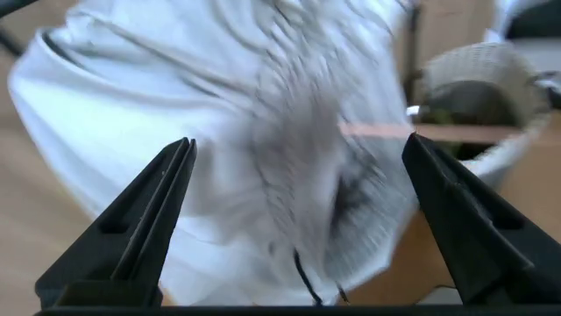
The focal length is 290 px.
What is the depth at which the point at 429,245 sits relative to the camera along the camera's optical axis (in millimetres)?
1060

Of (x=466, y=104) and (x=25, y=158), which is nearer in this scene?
(x=25, y=158)

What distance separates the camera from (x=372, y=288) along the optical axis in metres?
1.027

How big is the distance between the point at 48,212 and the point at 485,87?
1535 millimetres

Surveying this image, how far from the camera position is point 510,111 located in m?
0.970

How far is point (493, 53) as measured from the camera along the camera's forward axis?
976mm

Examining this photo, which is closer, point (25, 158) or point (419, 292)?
point (25, 158)

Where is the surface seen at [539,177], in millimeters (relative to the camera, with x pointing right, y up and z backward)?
(1000, -75, -1071)

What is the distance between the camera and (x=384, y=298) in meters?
0.995

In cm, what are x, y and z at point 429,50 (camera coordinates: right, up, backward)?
(62.4, 44.2, -116.0)

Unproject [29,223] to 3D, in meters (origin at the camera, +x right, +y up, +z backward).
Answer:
(-0.738, -0.195, -0.843)

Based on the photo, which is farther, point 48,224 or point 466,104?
point 466,104

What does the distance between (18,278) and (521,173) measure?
6.079 feet

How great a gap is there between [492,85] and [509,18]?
0.402 m

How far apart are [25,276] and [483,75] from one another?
1752 mm

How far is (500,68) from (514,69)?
6.3 cm

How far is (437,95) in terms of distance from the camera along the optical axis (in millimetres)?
1086

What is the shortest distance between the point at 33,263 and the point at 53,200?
28.2cm

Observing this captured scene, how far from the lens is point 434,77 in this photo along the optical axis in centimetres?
100.6

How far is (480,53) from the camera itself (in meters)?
0.996

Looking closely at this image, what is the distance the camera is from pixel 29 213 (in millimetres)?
827
